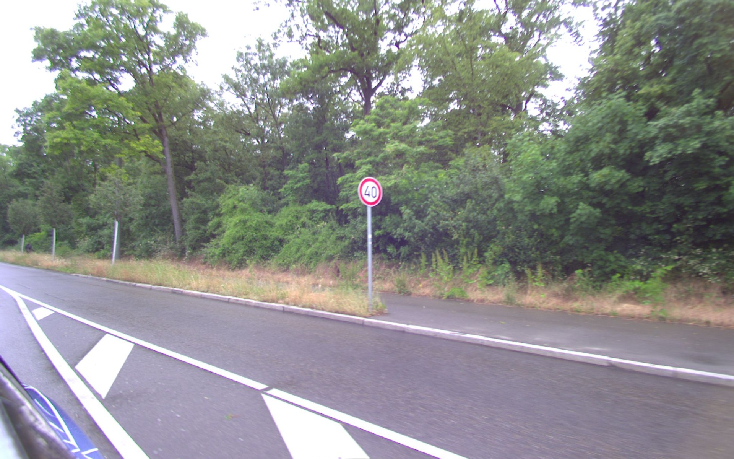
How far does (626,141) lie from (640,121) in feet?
1.67

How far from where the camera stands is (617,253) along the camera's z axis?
9931 millimetres

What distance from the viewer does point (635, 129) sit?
905 cm

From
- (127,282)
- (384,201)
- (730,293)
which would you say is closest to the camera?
(384,201)

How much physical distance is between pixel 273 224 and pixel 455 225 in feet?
36.4

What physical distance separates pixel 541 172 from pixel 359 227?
6.55 meters

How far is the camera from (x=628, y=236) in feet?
35.5

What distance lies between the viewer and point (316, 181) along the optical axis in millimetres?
26412

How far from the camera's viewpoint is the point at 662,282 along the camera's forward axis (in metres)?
9.34

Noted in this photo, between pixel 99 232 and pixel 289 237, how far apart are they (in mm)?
28407

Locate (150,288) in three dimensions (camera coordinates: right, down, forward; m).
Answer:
(-7.09, 1.99, 12.83)

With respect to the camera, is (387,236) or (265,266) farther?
(265,266)

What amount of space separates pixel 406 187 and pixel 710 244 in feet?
28.6

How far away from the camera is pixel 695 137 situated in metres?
8.01

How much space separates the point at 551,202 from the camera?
33.2ft

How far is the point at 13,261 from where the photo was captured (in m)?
28.1

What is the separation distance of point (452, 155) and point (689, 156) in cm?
1012

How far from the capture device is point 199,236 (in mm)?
23375

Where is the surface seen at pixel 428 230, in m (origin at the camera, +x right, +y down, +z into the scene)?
(2.22, 0.07, 12.62)

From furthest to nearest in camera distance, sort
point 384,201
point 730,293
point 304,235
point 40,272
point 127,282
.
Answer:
point 40,272 → point 304,235 → point 127,282 → point 730,293 → point 384,201

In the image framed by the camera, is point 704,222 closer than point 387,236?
Yes

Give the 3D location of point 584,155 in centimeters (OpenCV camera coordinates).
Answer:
(601, -189, 1026)

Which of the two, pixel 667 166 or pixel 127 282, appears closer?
pixel 667 166
